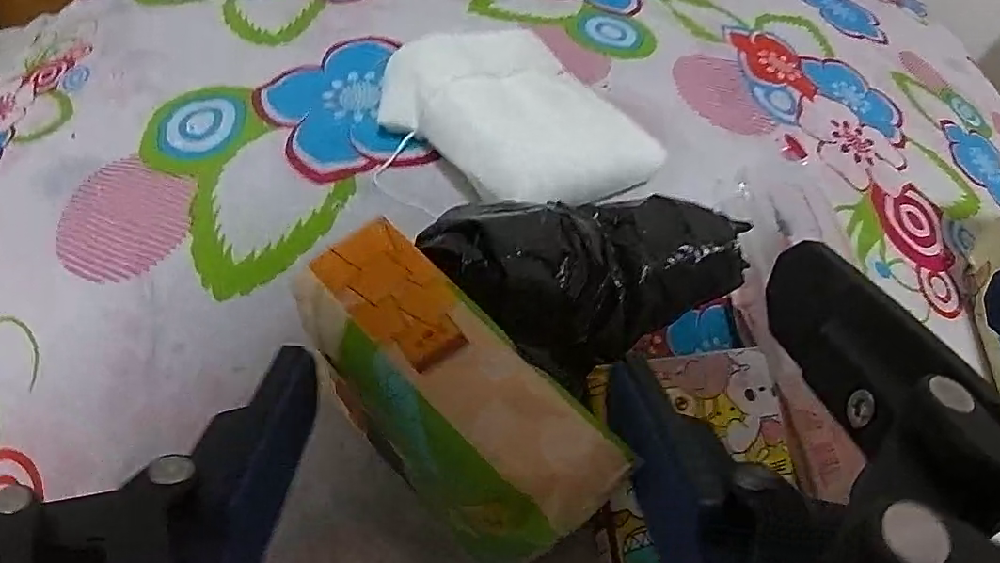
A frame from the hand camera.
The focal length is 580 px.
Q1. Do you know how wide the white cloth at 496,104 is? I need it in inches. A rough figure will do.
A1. Somewhere near 4 in.

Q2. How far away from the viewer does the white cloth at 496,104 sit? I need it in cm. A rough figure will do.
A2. Looks like 20 cm.

